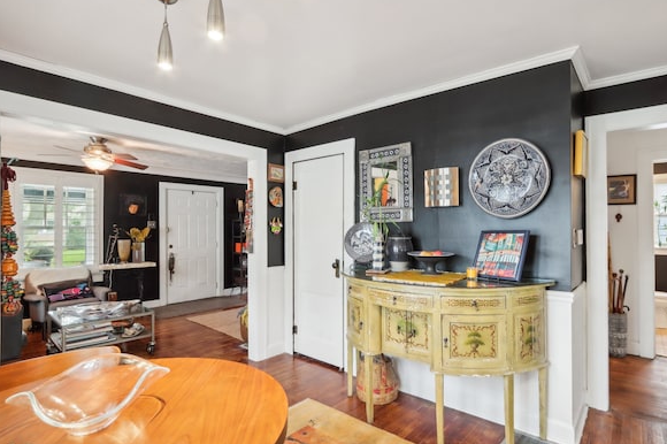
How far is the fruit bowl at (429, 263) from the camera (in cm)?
255.5
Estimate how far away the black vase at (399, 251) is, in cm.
273.0
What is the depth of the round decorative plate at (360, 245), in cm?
310.0
